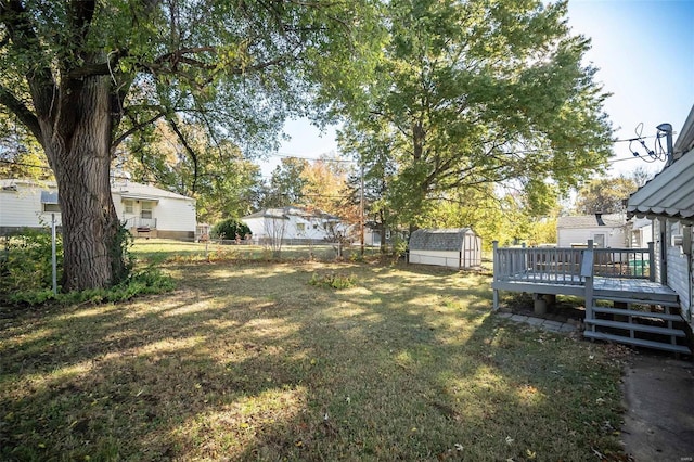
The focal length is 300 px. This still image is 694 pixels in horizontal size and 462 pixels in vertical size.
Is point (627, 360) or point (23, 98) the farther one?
point (23, 98)

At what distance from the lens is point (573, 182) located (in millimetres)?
12477

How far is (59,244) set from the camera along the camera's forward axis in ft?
23.6

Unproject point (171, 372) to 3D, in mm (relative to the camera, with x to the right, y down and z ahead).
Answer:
(-2000, 1616, 3439)

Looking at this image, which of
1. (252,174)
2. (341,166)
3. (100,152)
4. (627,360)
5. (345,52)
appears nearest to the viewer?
(627,360)

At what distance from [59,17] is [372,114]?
11.5 metres

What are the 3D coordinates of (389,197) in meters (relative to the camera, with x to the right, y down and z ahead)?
(2.08, -1.60, 14.61)

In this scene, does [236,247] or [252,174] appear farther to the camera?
[236,247]

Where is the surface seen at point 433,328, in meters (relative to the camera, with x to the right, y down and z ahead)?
(1.58, 1.78, 5.53)

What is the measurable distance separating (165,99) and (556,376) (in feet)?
30.9

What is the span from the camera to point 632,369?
398cm

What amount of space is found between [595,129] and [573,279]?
8.47 meters

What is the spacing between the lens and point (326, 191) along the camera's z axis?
27.6 m

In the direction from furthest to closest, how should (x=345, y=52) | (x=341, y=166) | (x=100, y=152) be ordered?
(x=341, y=166), (x=100, y=152), (x=345, y=52)

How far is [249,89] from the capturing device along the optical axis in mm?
8070

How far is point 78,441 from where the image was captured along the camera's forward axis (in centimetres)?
229

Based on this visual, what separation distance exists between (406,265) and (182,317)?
38.6 feet

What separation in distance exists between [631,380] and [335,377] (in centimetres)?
360

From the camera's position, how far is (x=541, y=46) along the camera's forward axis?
1208 cm

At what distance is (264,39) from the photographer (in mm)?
6254

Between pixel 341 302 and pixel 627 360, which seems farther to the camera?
pixel 341 302

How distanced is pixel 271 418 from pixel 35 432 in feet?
5.94

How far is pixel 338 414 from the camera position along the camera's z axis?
277 cm
